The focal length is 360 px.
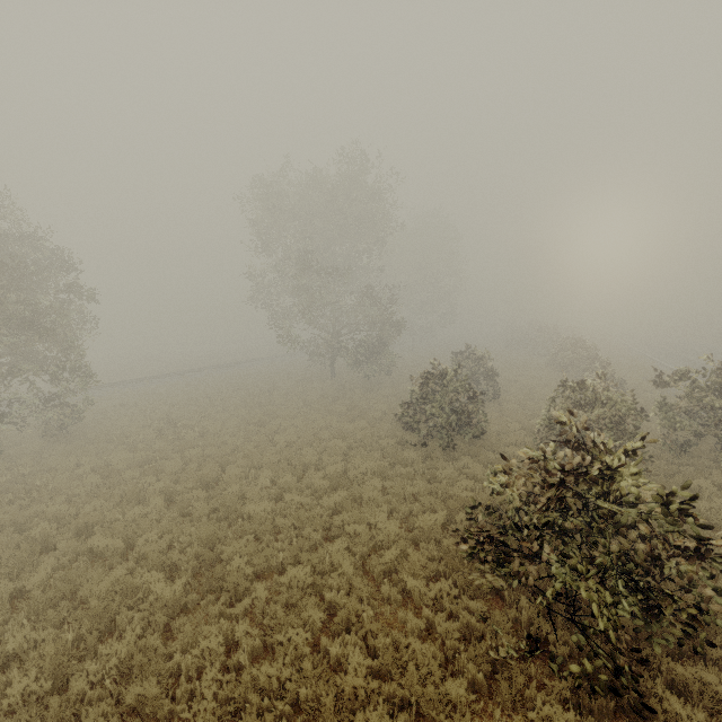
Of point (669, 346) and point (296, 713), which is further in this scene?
point (669, 346)

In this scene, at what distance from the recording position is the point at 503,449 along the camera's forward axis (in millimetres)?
14211

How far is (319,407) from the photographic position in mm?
20953

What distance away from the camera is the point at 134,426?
19844 millimetres

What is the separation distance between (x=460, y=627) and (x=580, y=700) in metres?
2.10

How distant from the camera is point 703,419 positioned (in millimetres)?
12617

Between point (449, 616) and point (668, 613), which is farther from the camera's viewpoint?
point (449, 616)

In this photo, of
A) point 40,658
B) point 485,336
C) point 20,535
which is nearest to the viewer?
point 40,658

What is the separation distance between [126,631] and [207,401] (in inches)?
774

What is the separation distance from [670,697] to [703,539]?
2.26m

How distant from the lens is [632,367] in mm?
29328

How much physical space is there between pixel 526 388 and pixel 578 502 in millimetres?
20606

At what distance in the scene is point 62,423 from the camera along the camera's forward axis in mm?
18250

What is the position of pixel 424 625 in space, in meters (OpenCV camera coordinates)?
(1.14, 4.71, 6.43)

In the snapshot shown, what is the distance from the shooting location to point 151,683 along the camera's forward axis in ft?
18.0

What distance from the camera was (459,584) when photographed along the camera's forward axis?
7.43 m

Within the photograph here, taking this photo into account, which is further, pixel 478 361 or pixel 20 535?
pixel 478 361

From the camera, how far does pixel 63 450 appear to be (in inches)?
637

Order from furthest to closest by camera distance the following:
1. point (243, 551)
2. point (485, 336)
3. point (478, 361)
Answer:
point (485, 336) → point (478, 361) → point (243, 551)

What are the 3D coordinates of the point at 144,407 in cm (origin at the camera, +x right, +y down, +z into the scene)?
(-1443, 313, 2411)
